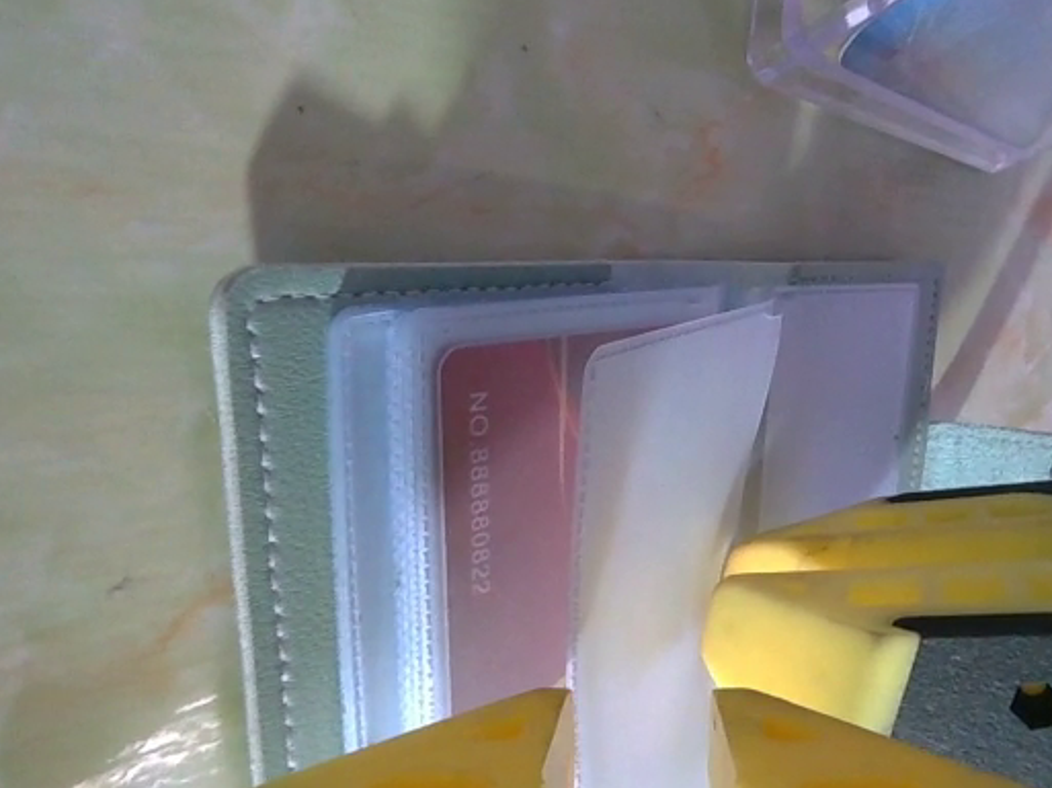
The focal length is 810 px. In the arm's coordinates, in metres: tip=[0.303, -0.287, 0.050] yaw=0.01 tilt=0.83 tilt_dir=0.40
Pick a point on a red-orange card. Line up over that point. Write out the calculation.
Red-orange card: at (499, 530)
Where the gripper would land: (520, 612)
Gap right in the image ≈ -0.003 m
Gap up in the image ≈ 0.013 m
Image right, in the arm's axes = (cos(yaw), sin(yaw)) = (cos(0.01), sin(0.01)) = (1.000, 0.010)
Image up, in the arm's axes = (-sin(yaw), cos(yaw)) = (-0.010, 1.000)
Move = gap right * image right + gap up * image up = -0.003 * (1.000, 0.010) + 0.013 * (-0.010, 1.000) = (-0.003, 0.013) m
New position = tip + move = (0.303, -0.287) + (-0.003, 0.013) = (0.300, -0.274) m
Distance to move = sqrt((-0.003)^2 + 0.013^2) = 0.013 m
Lined up already (within 0.02 m)? 0.013 < 0.02, so yes
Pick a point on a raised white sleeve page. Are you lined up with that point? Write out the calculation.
Raised white sleeve page: at (663, 468)
Where the gripper would land: (520, 612)
Gap right in the image ≈ 0.029 m
Gap up in the image ≈ 0.015 m
Image right, in the arm's axes = (cos(yaw), sin(yaw)) = (cos(0.01), sin(0.01)) = (1.000, 0.010)
Image up, in the arm's axes = (-sin(yaw), cos(yaw)) = (-0.010, 1.000)
Move = gap right * image right + gap up * image up = 0.029 * (1.000, 0.010) + 0.015 * (-0.010, 1.000) = (0.029, 0.015) m
New position = tip + move = (0.303, -0.287) + (0.029, 0.015) = (0.332, -0.272) m
Distance to move = sqrt(0.029^2 + 0.015^2) = 0.033 m
Lined up (within 0.02 m)? 0.033 >= 0.02, so no
